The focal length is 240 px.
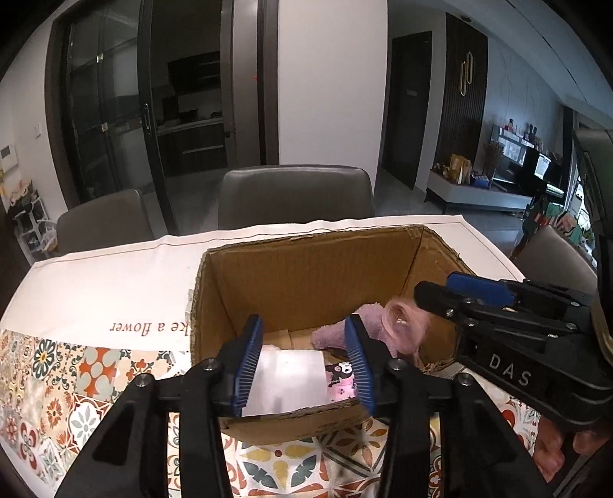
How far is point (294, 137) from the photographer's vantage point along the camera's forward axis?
1.12 m

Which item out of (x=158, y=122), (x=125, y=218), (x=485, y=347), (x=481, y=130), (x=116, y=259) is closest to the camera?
(x=485, y=347)

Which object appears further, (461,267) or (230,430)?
(461,267)

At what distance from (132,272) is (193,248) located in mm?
144

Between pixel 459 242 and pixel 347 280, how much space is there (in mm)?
404

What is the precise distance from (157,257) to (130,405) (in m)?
0.46

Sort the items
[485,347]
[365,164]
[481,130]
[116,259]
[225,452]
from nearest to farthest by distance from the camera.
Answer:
[485,347], [225,452], [116,259], [365,164], [481,130]

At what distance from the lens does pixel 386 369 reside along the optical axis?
75 millimetres

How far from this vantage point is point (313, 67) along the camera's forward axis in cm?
88.4

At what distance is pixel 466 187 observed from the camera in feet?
6.09

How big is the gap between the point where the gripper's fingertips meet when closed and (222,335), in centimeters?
10.6

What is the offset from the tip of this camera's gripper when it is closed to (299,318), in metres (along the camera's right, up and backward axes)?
(-0.005, -0.035, -0.149)

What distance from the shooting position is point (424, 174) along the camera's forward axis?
7.535 ft

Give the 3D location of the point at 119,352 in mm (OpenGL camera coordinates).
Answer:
(-276, -138, -252)

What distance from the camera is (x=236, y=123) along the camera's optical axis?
3.916 feet

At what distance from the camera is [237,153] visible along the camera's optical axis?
1.31 m

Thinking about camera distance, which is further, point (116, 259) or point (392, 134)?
point (392, 134)

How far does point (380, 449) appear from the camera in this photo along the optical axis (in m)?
0.18

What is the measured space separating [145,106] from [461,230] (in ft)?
5.13

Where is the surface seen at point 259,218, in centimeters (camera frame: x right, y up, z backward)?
(-10.2, 9.9, -53.6)

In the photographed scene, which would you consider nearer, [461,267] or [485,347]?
[485,347]

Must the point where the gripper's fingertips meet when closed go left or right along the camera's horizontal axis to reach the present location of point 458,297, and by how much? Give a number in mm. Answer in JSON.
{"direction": "right", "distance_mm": 87}

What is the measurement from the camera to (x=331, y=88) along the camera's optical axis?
0.97 meters

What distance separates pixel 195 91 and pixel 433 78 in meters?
2.98

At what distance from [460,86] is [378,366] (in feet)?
8.91

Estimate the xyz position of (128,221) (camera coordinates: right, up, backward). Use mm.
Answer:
(-447, 100, -472)

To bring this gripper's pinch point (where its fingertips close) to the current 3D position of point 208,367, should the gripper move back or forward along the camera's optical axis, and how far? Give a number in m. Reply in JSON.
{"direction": "back", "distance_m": 0.057}
